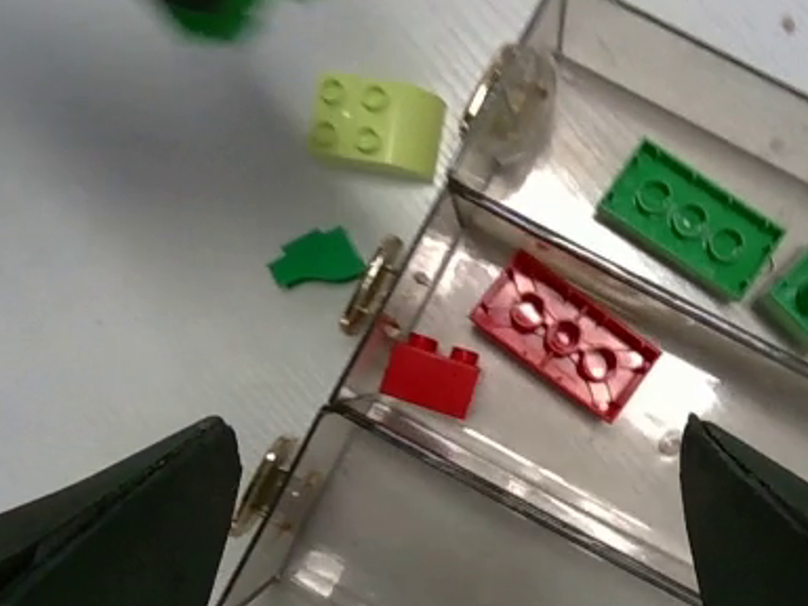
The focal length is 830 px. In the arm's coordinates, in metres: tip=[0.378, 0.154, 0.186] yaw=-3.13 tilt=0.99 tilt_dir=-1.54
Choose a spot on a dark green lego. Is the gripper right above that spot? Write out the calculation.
Dark green lego: at (657, 203)
Where the gripper would land: (485, 433)
Offset right in the picture ~ 0.064 m
Offset up in the picture ~ 0.087 m
Picture right, in the arm's axes = (cos(yaw), sin(yaw)) = (cos(-3.13), sin(-3.13)) = (-1.000, -0.012)
Picture up, in the arm's axes = (-sin(yaw), cos(yaw)) = (0.012, -1.000)
Move = offset right * picture right + offset up * picture up = 0.064 * (-1.000, -0.012) + 0.087 * (0.012, -1.000) = (-0.063, -0.088) m
Goal = tip + move = (0.378, 0.154) + (-0.063, -0.088) = (0.315, 0.066) m
Distance to move = sqrt((-0.063)**2 + (-0.088)**2) = 0.108 m
Lined up (within 0.02 m)? 0.108 >= 0.02, so no
